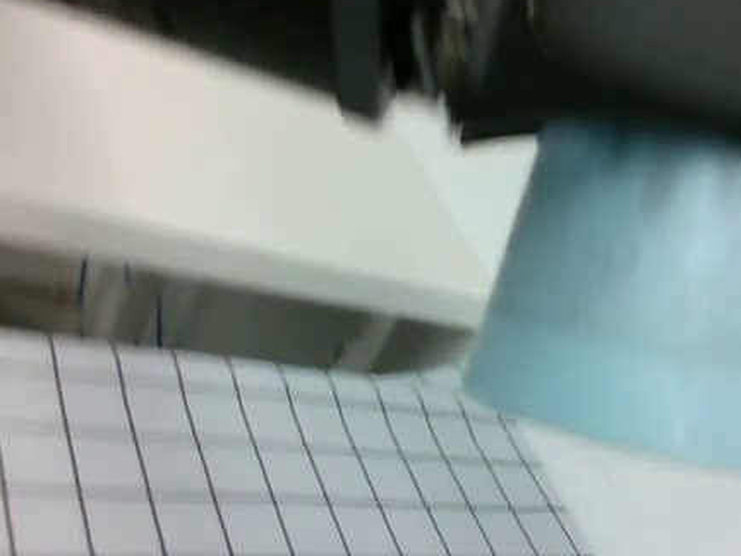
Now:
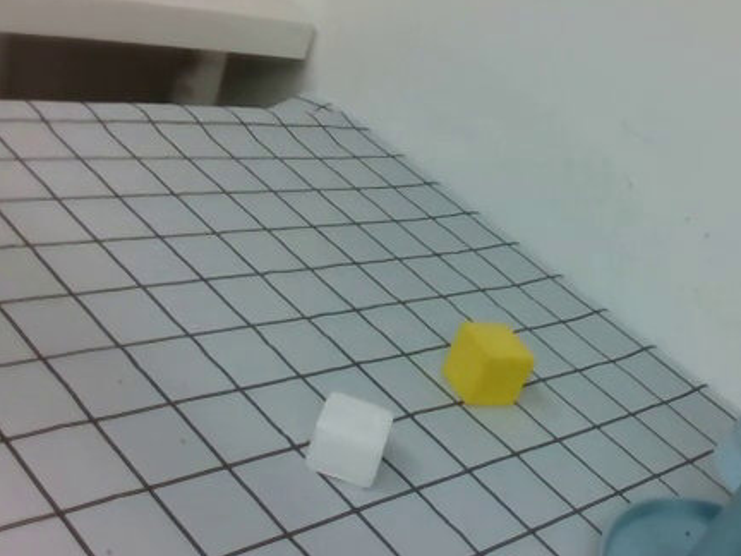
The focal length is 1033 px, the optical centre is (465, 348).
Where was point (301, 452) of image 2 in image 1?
out of view
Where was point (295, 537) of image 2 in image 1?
out of view
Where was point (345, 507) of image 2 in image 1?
out of view
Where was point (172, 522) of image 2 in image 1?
out of view
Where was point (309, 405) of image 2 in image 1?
out of view
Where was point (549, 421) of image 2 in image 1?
out of view
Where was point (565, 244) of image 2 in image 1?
out of view
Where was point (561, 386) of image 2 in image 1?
out of view
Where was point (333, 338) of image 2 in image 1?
out of view
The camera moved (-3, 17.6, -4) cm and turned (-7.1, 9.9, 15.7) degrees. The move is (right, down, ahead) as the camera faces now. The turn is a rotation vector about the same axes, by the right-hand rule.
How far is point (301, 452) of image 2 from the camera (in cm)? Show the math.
Match in image 1: out of view, so can't triangulate
Depth ≈ 45.4 cm
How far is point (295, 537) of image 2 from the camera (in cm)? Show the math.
Match in image 1: out of view, so can't triangulate
Depth ≈ 40.8 cm
